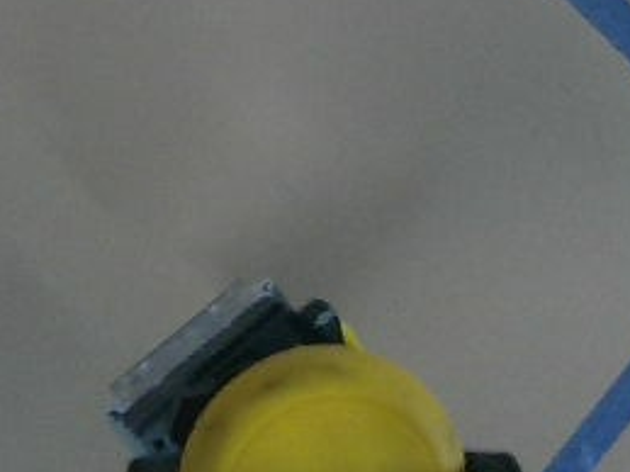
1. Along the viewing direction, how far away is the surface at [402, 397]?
Close to 15.3 cm.
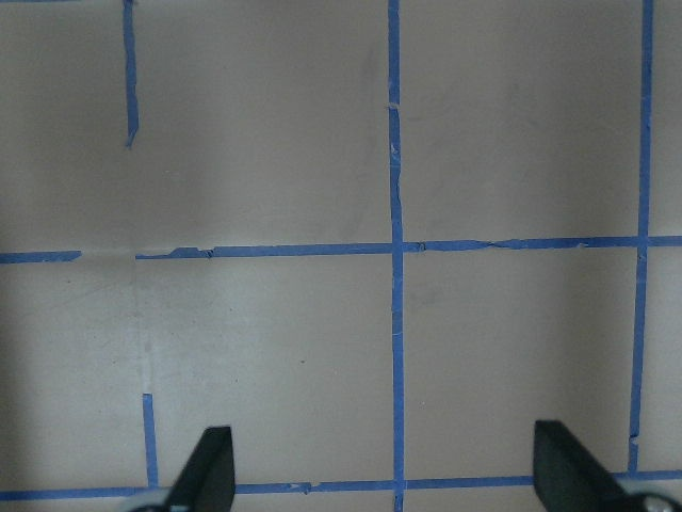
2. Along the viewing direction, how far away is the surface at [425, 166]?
Close to 46.8 cm.
